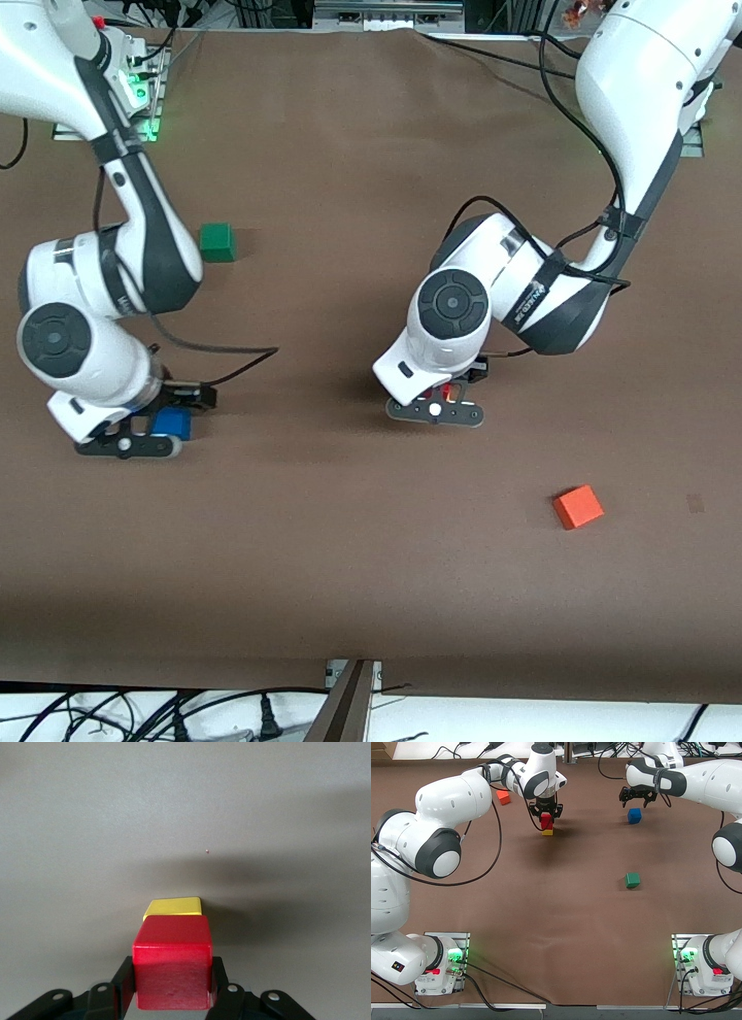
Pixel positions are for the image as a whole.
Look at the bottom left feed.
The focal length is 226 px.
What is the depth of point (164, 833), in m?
0.22
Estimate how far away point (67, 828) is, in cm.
21.6
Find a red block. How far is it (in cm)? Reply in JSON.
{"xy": [173, 961], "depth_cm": 14.2}
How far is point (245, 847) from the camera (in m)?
0.22
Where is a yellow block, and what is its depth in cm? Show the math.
Position in the image: (173, 906)
Edges: (146, 910), (201, 904)
Size in the image = sqrt((201 - 146)^2 + (910 - 904)^2) = 55 px
Physical size: about 5.1 cm
Depth = focal length * physical size / size in the image = 226 * 5.1 / 55 = 21.0 cm
